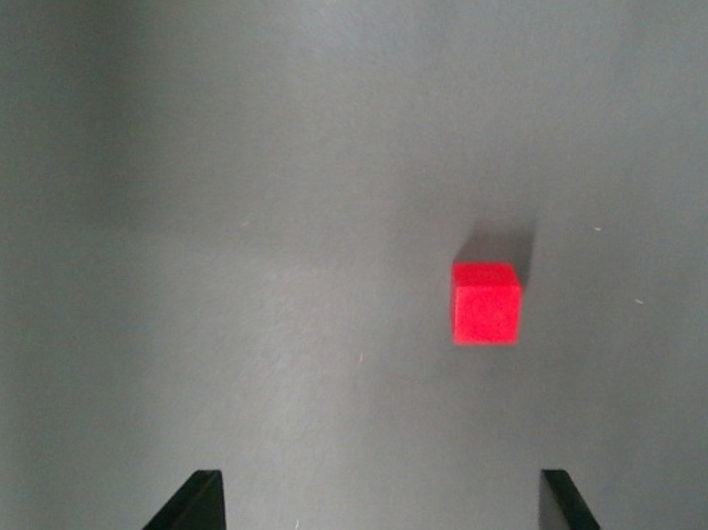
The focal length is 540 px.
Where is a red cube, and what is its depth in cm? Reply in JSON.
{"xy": [487, 292], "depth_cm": 28.3}
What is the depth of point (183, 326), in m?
0.332
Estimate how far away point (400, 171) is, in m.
0.299
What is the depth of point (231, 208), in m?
0.305
